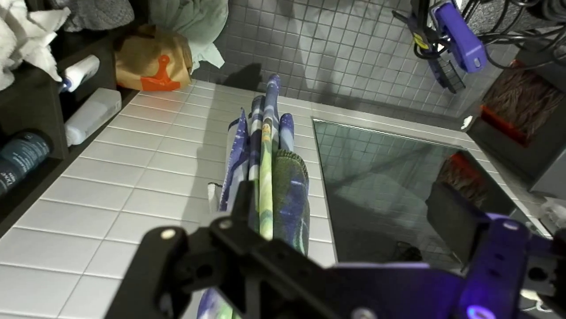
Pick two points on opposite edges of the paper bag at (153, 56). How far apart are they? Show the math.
True size: about 20.7 cm
Edges: (153, 26), (153, 90)
Size in pixels = 90 - 26 = 64 px
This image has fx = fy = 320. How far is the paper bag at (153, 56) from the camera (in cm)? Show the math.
Distance = focal length * true size / size in pixels = 320 * 20.7 / 64 = 103.5 cm
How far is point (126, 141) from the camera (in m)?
0.862
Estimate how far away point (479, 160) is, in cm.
127.8
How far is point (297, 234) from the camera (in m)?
0.535
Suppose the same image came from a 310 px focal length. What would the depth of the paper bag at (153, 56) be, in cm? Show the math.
Distance = focal length * true size / size in pixels = 310 * 20.7 / 64 = 100.3 cm
